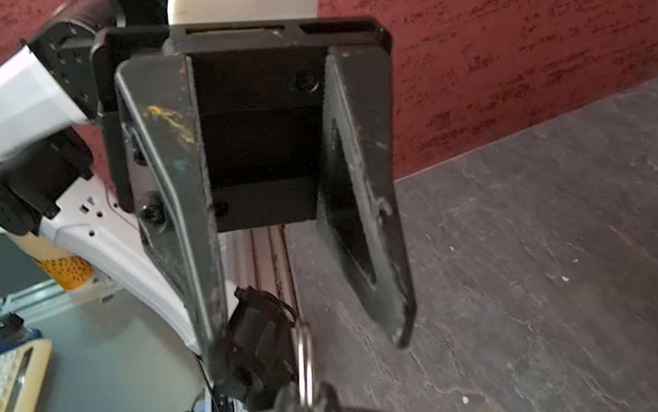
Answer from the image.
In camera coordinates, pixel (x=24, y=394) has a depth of 66.1 cm.
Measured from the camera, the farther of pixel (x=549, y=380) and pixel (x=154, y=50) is pixel (x=549, y=380).
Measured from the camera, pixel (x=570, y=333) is 55.0 cm away.
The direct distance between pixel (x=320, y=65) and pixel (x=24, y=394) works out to 71.3 cm.
